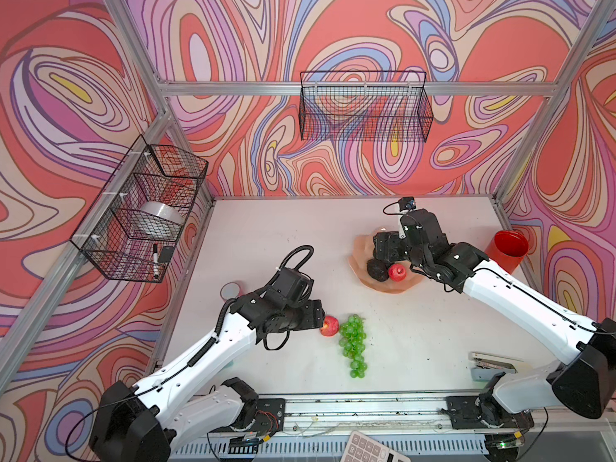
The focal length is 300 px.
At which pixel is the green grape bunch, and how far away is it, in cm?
(352, 331), 82.2 cm
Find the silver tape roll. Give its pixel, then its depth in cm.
(155, 220), 71.2 cm
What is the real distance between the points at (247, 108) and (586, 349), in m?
1.022
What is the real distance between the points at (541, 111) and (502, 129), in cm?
12.1
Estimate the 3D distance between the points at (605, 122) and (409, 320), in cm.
73.5
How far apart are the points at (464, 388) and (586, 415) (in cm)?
39.4
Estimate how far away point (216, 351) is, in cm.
47.7
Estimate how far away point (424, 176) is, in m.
1.219
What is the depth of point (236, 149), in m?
1.103
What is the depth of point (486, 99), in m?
0.984
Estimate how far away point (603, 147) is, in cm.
77.8
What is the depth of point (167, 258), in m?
0.742
